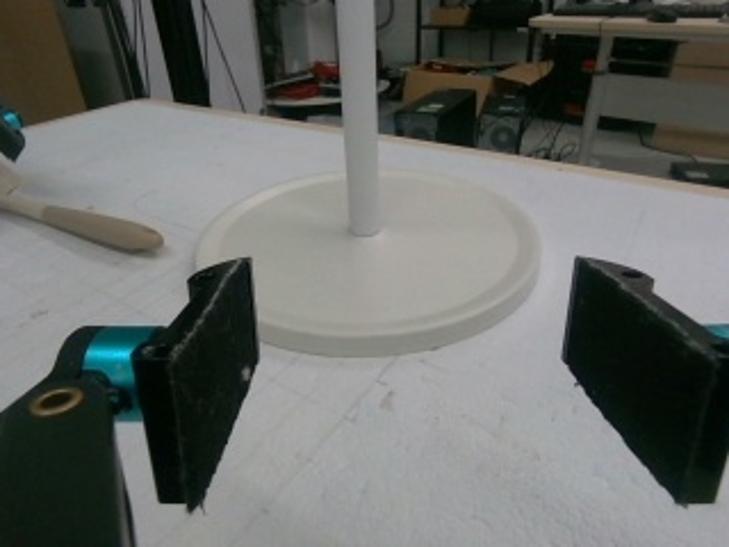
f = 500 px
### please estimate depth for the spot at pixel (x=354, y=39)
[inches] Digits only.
9.6

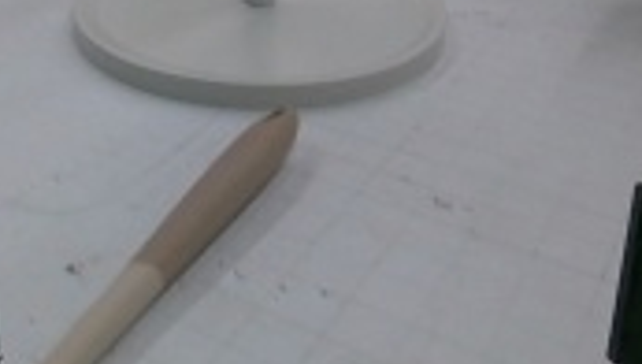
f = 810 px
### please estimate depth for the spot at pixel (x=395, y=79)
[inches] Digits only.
15.9

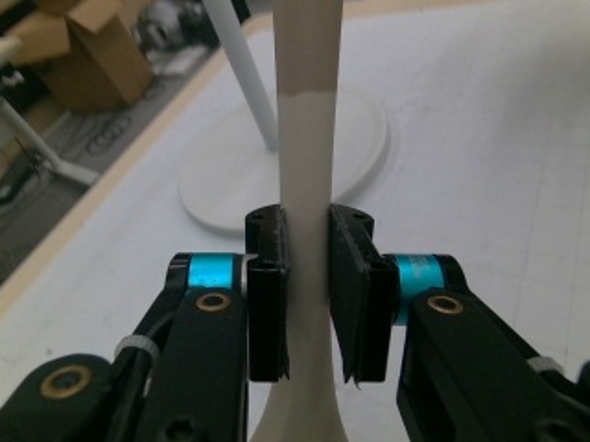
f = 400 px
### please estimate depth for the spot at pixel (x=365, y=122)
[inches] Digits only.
14.3

